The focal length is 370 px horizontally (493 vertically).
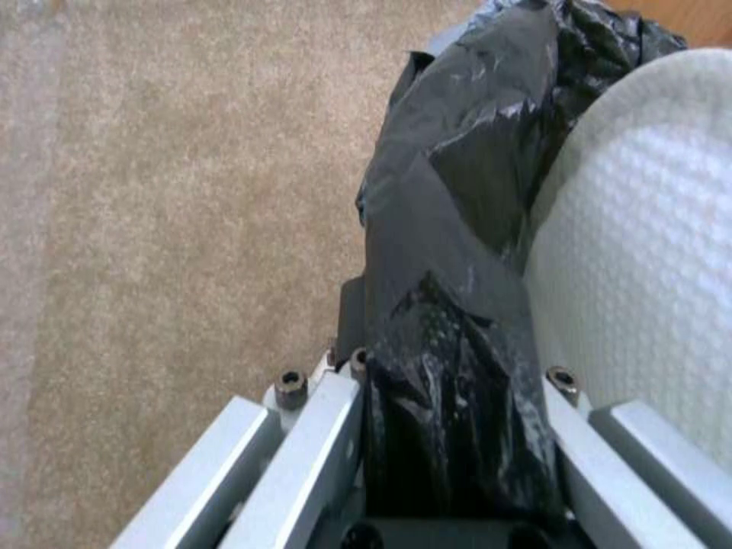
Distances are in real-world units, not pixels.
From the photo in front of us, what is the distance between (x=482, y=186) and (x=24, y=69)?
0.607 m

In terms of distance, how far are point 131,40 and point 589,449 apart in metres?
0.623

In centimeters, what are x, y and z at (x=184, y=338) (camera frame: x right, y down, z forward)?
(-18.2, 5.0, 37.3)

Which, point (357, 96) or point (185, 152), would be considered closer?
point (185, 152)

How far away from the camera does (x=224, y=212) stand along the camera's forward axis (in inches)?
17.01

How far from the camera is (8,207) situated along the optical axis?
392mm

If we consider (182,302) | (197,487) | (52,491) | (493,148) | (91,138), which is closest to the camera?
(197,487)

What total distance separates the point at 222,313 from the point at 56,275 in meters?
0.168

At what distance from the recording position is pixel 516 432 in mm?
71

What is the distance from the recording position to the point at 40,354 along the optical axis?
34.6 centimetres

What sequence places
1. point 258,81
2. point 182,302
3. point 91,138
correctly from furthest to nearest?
point 258,81 > point 91,138 > point 182,302

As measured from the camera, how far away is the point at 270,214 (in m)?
0.440

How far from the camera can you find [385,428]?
0.269 ft

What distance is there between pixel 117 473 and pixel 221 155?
28.0 centimetres

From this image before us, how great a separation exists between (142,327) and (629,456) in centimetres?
40.6

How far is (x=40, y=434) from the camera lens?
324mm

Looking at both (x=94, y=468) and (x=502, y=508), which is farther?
(x=94, y=468)

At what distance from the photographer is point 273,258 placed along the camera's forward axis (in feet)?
1.381

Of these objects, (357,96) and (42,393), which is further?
(357,96)

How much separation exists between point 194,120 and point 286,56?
151 millimetres

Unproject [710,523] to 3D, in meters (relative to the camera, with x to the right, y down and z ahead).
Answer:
(0.057, 0.031, 0.060)

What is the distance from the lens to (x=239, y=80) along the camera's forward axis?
506mm

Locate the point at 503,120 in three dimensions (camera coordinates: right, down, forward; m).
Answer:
(0.037, -0.031, 0.098)
